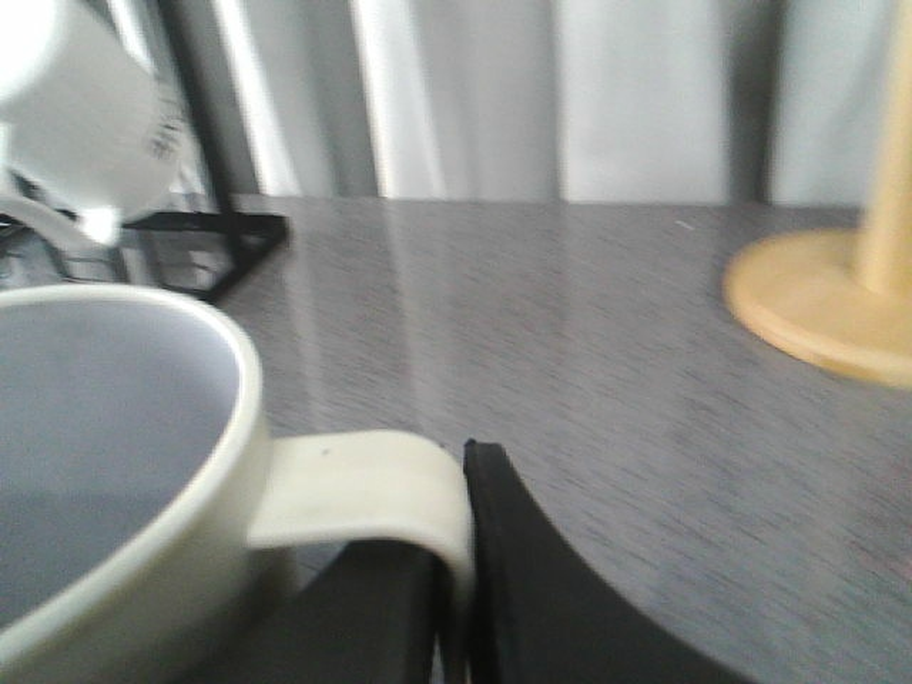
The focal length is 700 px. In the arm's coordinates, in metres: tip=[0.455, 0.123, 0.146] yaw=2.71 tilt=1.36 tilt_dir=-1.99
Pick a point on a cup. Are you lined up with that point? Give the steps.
Cup: at (188, 462)
Going straight down, the gripper lands: below the picture
Gap right in the picture ≈ -0.045 m
Gap up in the picture ≈ 0.005 m
Picture right, in the arm's axes = (cos(yaw), sin(yaw)) = (cos(2.71), sin(2.71)) = (-0.908, 0.418)
Picture up, in the arm's axes = (-sin(yaw), cos(yaw)) = (-0.418, -0.908)
Move = gap right × picture right + gap up × picture up = -0.045 × (-0.908, 0.418) + 0.005 × (-0.418, -0.908) = (0.039, -0.023) m
New position = tip + move = (0.455, 0.123) + (0.039, -0.023) = (0.494, 0.100) m
Distance to move = √(0.039² + (-0.023)²) = 0.045 m
Lined up (within 0.02 m)? 0.045 ≥ 0.02, so no
